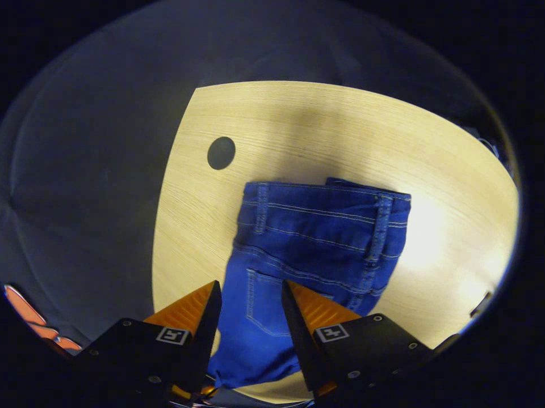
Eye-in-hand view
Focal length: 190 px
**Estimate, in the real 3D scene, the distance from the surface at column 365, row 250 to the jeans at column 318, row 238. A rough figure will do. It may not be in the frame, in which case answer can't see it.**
5 cm

